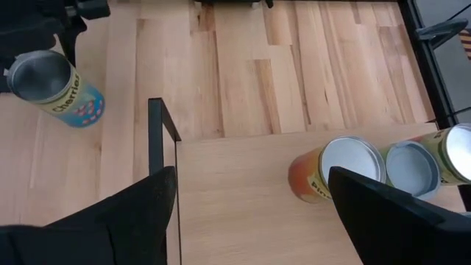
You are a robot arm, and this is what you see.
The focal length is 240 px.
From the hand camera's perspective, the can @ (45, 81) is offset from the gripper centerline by 2 cm up.
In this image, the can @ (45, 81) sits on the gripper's left.
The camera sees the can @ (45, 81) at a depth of 25 cm.
